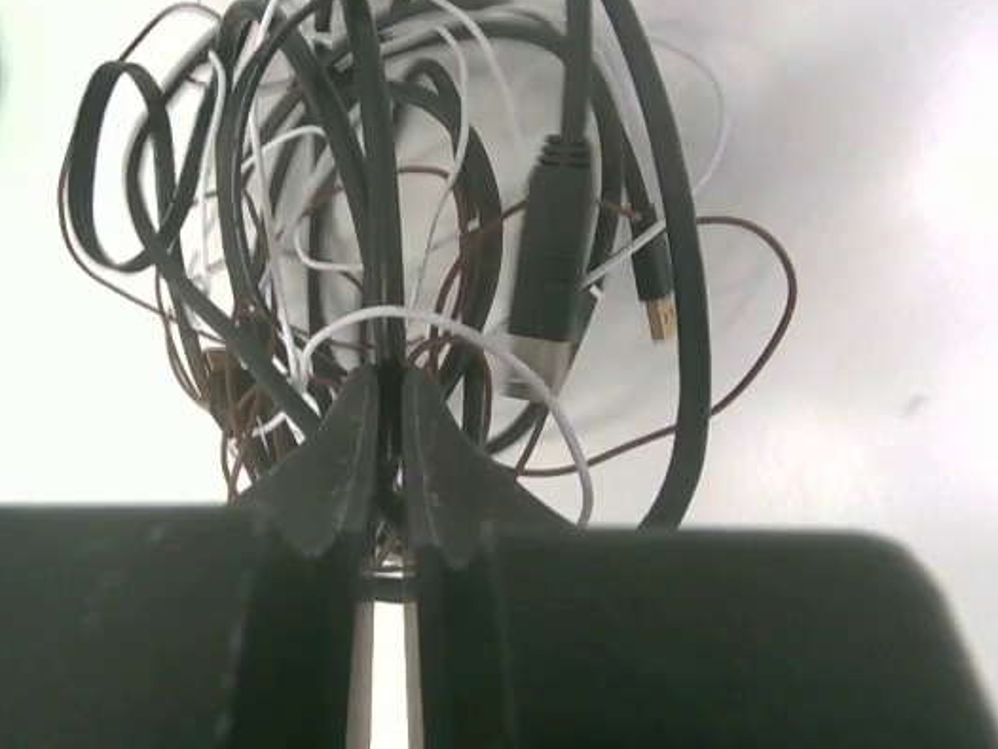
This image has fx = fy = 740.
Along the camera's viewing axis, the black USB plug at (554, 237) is 183 millimetres out.
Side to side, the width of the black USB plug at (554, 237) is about 16 millimetres.
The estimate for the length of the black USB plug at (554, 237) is 58 millimetres.
